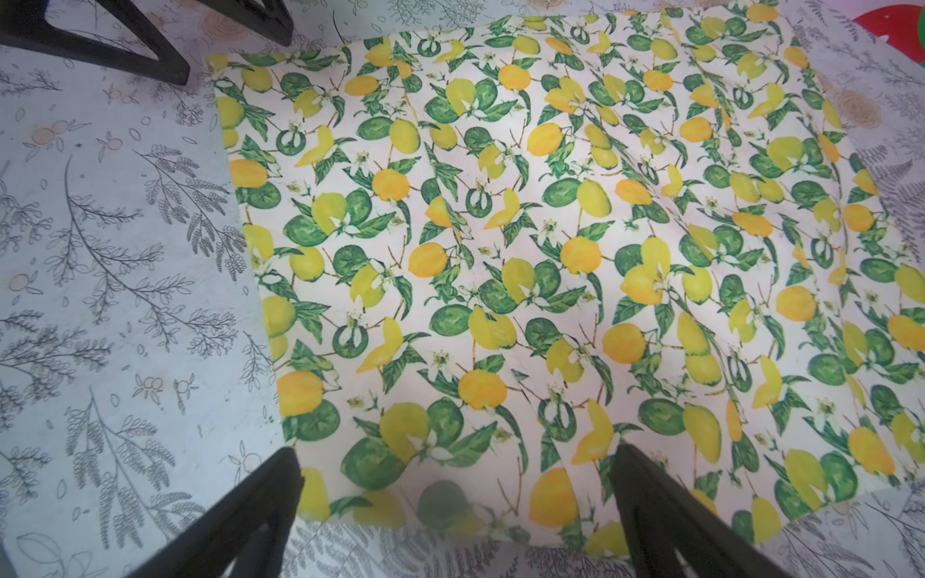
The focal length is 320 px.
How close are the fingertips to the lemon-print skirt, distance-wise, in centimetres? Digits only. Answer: 14.3
